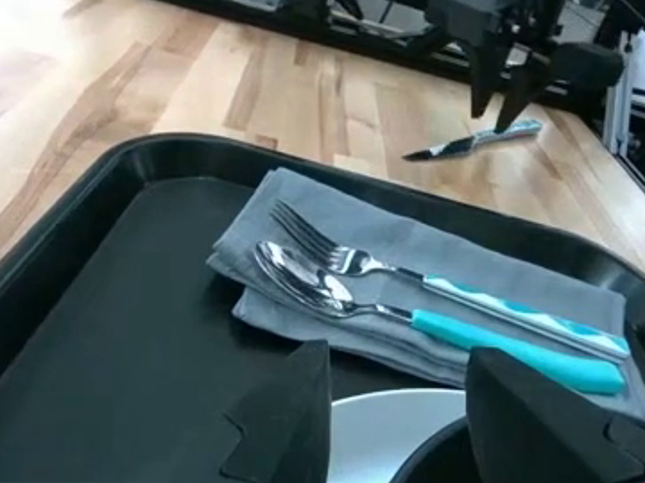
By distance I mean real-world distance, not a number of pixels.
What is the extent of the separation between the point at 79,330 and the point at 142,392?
44mm

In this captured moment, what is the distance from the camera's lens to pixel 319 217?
351 millimetres

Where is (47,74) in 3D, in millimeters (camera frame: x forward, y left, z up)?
(447, 206, 126)

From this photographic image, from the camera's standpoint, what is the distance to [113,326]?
26.4 cm

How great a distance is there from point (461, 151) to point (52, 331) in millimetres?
392

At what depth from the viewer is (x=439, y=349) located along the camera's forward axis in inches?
11.46

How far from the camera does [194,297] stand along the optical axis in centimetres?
29.1

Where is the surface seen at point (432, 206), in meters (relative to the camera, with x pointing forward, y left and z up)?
(0.396, -0.076, 0.024)

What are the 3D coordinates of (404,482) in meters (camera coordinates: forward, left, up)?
(0.140, -0.020, -0.060)

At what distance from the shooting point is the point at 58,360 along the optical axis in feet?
0.795

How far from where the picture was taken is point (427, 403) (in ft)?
0.782

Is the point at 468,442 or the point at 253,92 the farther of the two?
the point at 253,92

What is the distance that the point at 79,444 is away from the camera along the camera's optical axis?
0.707ft

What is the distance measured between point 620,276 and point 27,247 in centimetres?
35.6

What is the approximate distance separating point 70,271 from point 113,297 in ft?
0.078

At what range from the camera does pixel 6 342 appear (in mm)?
234

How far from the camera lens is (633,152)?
2.356 feet

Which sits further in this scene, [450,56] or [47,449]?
[450,56]

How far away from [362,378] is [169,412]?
0.298 ft

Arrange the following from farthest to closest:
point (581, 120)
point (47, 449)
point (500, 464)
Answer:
point (581, 120) > point (47, 449) > point (500, 464)

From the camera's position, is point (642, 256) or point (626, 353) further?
point (642, 256)

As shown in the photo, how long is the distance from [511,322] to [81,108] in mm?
322

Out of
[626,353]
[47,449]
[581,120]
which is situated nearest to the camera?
[47,449]
